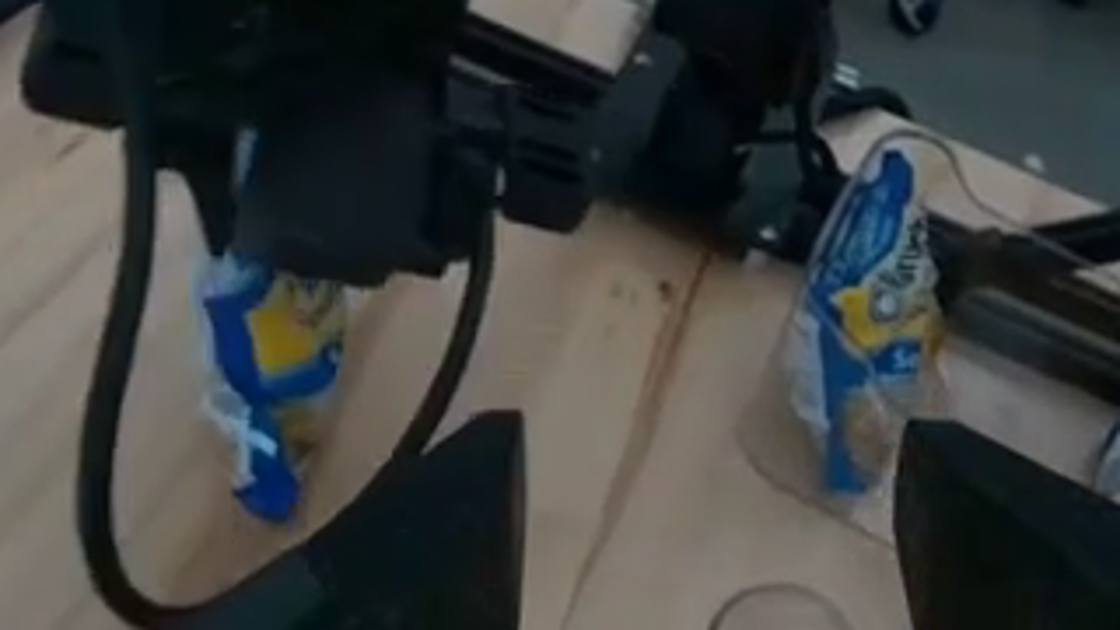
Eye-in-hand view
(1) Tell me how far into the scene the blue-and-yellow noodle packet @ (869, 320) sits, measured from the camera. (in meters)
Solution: 0.489 m
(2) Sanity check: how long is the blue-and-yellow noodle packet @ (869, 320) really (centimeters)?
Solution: 15.2 cm
